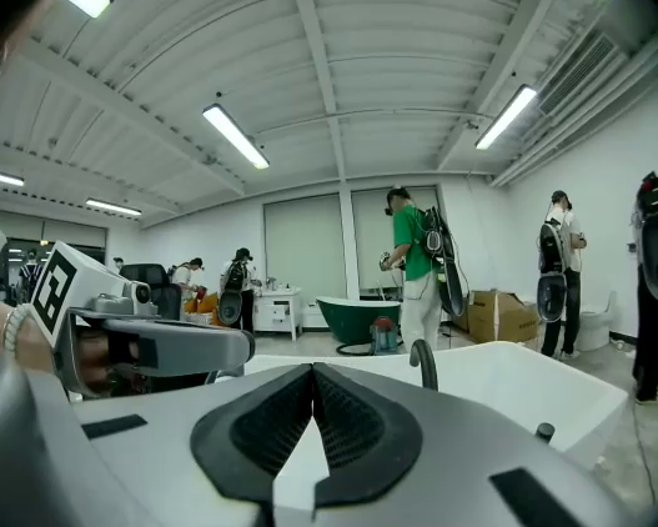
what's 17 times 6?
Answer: 17 times 6 is 102.
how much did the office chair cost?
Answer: I can't tell the chair's price from a photo.
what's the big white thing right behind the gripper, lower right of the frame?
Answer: It looks like a white bathtub.
Which of the two, the surface at (448,222) or the green tub @ (355,320), is further from the camera?
Answer: The surface at (448,222) is the farther one.
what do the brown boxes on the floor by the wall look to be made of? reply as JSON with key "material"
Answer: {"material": "cardboard"}
